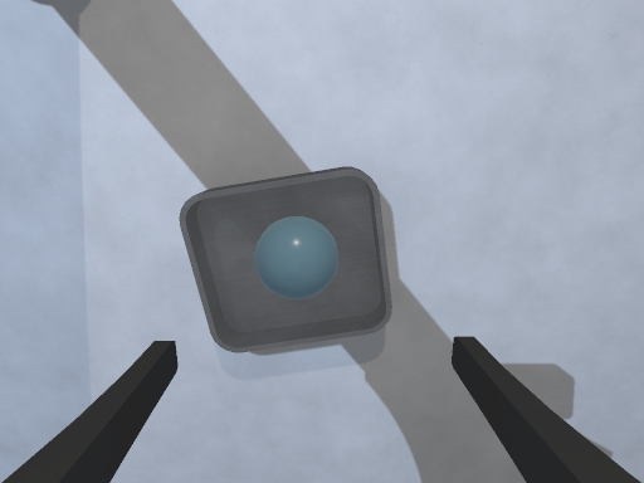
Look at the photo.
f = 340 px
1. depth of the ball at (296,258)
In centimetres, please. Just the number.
20.5
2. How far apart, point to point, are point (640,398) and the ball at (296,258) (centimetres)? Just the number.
34.4
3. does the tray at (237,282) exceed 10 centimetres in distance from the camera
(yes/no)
yes
